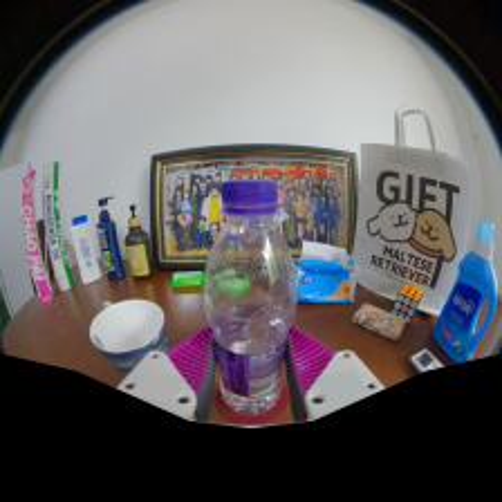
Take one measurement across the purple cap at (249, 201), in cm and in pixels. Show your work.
Actual span ≈ 1.7 cm
Opposite edges: (249, 180), (249, 216)
Apparent span = 216 - 180 = 36 px
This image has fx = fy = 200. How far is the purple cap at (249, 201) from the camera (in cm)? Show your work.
Depth = focal length · actual span / apparent span = 200 · 1.7 / 36 = 9.4 cm
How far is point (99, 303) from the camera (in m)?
0.347
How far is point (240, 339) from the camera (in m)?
0.099
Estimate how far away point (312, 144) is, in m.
0.521
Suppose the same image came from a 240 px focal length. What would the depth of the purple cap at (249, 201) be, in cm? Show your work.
Depth = focal length · actual span / apparent span = 240 · 1.7 / 36 = 11.3 cm
